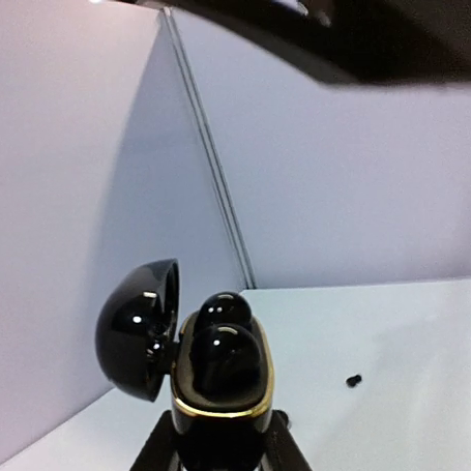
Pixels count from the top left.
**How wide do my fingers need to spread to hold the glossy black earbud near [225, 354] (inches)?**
0.6 inches

